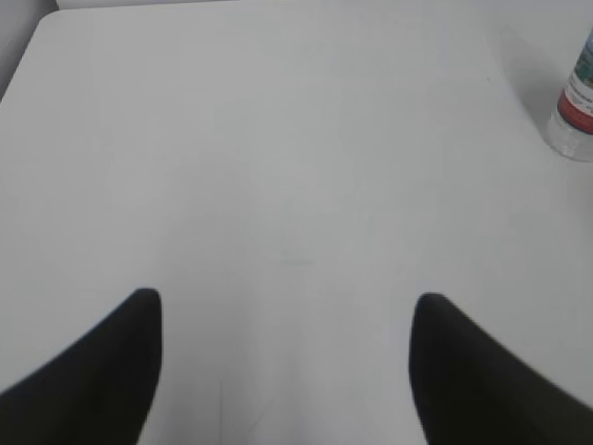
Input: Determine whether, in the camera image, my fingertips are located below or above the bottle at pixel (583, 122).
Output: In the camera image, the fingertips are below the bottle at pixel (583, 122).
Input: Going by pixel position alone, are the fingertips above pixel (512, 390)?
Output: Yes.
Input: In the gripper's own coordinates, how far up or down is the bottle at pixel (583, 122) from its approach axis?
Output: Shift 33 mm down.
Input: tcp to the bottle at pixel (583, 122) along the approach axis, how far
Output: Roughly 316 mm.
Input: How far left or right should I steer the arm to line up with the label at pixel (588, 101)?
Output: 238 mm to the right, approximately.
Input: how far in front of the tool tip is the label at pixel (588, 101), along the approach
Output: Still 309 mm.
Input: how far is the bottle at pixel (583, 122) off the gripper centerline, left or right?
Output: About 241 mm to the right, I think.
